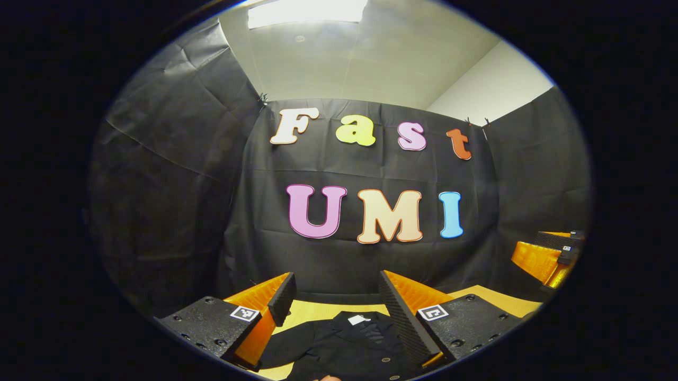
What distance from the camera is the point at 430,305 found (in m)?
0.071

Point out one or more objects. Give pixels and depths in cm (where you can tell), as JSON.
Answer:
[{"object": "black buttoned garment", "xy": [344, 349]}, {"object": "yellow wooden table", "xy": [312, 309], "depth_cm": 49.4}]

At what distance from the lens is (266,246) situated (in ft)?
2.513

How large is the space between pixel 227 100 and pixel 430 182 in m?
1.162

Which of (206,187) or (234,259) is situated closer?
(206,187)

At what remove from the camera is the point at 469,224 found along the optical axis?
0.676 m

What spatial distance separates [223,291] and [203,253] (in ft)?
0.955

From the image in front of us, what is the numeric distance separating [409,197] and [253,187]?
83.2 centimetres

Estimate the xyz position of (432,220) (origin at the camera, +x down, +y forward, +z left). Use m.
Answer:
(0.160, 0.741, -0.472)

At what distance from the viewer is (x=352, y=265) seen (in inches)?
28.26

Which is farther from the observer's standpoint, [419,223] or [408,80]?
[408,80]

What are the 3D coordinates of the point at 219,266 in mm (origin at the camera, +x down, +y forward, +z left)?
(438, 622, 616)

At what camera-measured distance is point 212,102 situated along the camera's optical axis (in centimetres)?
47.6

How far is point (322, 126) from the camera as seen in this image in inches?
36.49

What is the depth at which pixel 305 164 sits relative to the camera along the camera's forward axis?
0.867 m

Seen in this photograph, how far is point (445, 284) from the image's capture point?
2.061 feet

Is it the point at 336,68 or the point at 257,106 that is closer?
the point at 257,106

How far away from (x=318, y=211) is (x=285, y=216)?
0.174 m
